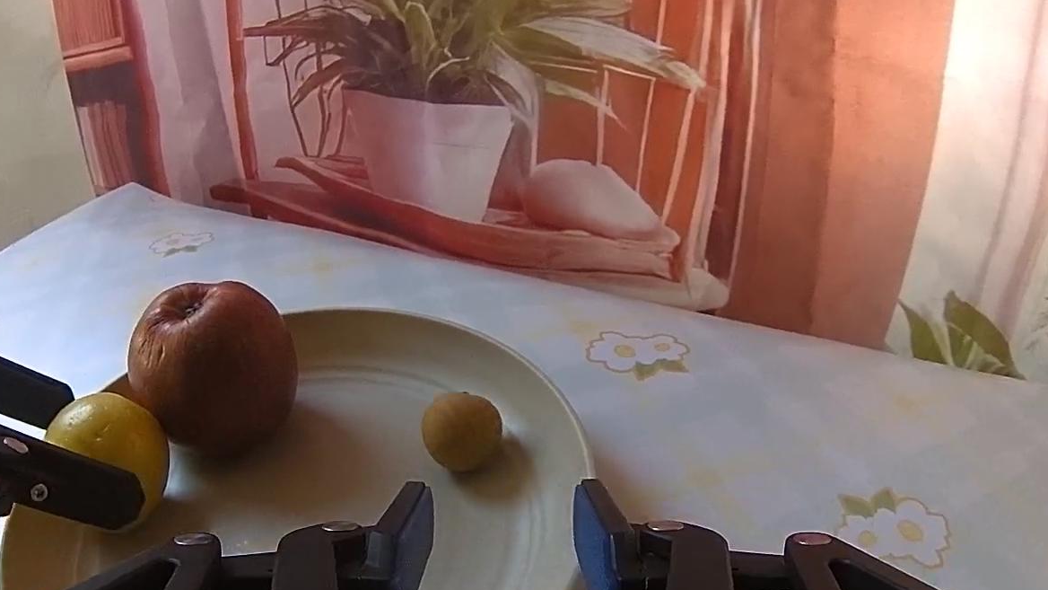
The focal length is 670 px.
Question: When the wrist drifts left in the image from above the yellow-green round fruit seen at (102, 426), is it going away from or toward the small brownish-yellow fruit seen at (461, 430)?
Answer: away from

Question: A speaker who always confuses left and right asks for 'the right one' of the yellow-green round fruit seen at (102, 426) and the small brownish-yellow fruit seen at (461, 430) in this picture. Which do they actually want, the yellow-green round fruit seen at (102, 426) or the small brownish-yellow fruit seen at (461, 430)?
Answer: the yellow-green round fruit

